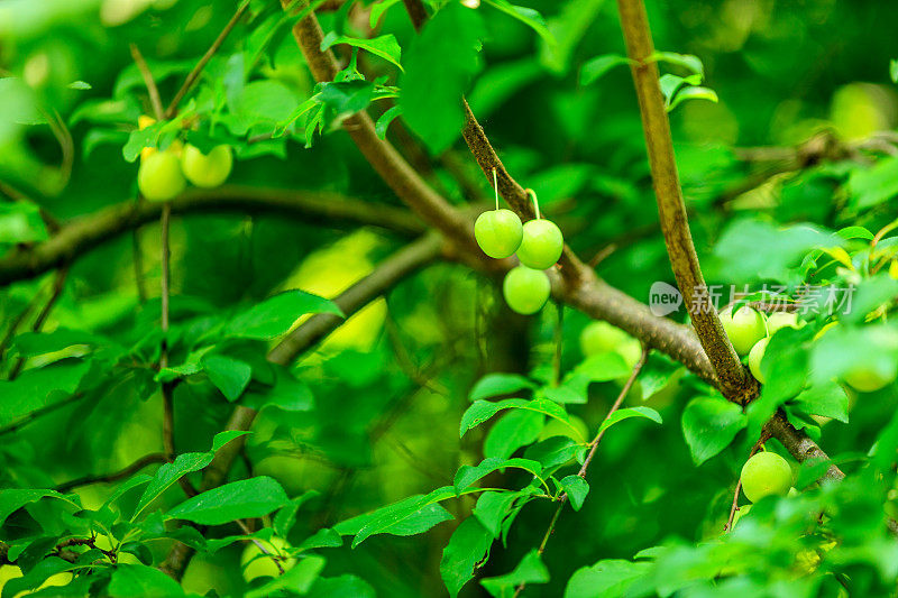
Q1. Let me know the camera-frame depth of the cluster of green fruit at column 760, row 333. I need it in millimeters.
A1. Around 619 millimeters.

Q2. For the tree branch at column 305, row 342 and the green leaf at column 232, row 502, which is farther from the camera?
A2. The tree branch is farther.

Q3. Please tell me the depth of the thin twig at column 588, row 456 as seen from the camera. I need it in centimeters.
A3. 61.2 centimeters.

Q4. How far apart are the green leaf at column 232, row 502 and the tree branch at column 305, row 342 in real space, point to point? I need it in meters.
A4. Approximately 0.252 meters.

